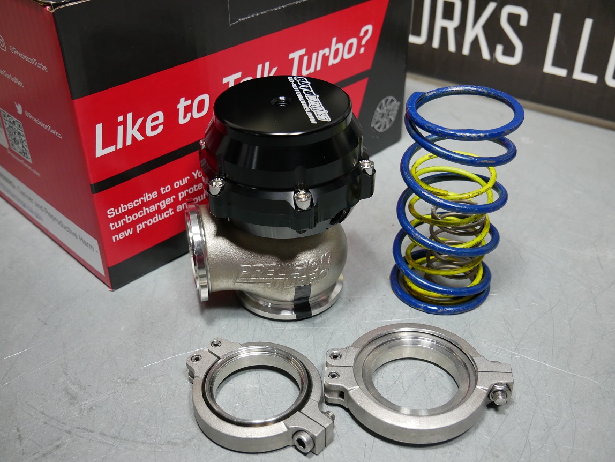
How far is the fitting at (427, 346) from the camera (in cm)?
36.4
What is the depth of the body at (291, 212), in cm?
40.4
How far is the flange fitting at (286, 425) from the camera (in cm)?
35.8
